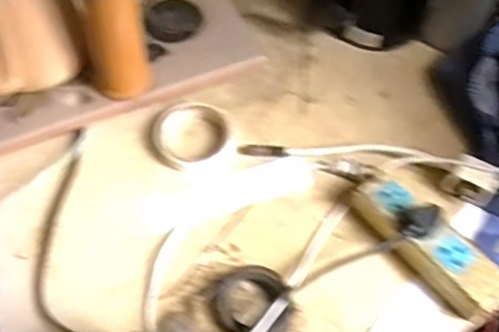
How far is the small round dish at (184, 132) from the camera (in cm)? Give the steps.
Endpoints: (147, 136), (231, 136)
Physical size ≈ 9.9 cm
Apparent size = 231 - 147 = 84 px
Focal length ≈ 590 px
Depth = focal length · physical size / apparent size = 590 · 9.9 / 84 = 69.5 cm
